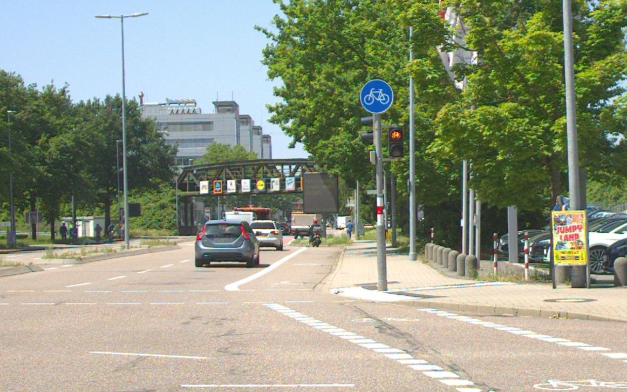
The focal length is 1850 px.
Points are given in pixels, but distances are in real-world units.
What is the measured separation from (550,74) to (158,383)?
18.4m

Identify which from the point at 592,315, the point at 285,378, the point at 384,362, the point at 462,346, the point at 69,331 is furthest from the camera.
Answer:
the point at 592,315

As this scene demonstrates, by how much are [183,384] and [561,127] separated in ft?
61.3

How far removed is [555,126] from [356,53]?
3537cm

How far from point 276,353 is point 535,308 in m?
7.97

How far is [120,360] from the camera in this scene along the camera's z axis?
17630 mm

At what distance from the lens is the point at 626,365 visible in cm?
1650

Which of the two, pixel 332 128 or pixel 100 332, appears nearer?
pixel 100 332

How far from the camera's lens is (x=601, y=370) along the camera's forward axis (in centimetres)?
1608

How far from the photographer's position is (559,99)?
36.5 meters

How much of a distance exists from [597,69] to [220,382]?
1985cm

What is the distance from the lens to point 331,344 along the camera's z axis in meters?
19.5

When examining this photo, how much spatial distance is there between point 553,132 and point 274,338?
506 inches

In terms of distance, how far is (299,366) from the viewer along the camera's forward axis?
16.8 m

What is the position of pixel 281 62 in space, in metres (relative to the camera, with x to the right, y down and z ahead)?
(-1.34, -5.65, 79.41)

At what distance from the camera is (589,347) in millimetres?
18526

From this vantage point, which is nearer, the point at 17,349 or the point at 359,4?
the point at 17,349

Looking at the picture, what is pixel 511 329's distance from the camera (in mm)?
21530

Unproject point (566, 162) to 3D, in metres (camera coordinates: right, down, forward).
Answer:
(4.72, -0.62, 34.36)

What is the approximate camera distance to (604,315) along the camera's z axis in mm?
24217

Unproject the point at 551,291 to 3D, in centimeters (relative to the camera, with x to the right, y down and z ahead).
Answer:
(378, 150, 2926)

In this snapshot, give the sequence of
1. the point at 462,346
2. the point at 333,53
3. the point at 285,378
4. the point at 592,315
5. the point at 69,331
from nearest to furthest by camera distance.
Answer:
the point at 285,378
the point at 462,346
the point at 69,331
the point at 592,315
the point at 333,53
